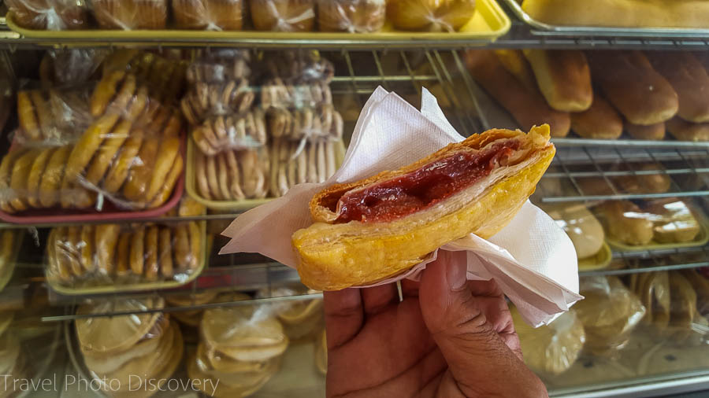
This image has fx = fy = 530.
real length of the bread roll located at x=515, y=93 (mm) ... 189
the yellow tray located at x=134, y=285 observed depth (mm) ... 700
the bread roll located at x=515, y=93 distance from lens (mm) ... 784
